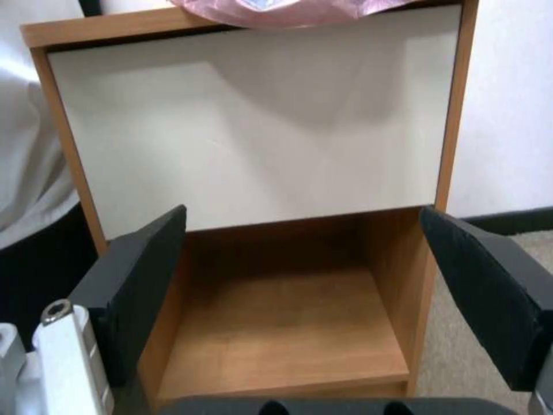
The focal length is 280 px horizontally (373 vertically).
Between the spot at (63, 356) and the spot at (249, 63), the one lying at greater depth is the spot at (249, 63).
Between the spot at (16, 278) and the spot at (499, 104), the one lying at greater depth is the spot at (499, 104).
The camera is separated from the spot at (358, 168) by 28 cm.
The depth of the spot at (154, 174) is 28 cm.
